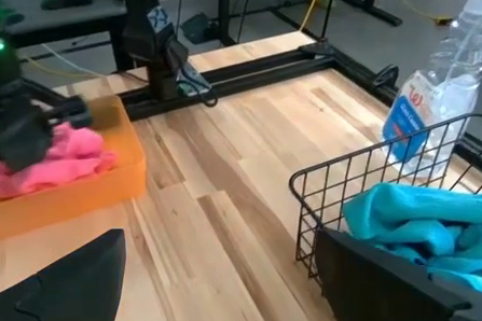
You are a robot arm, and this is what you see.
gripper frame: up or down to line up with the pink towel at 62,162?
down

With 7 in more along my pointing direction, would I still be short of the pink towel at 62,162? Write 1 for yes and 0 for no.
1

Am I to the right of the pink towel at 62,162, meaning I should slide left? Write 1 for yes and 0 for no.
1

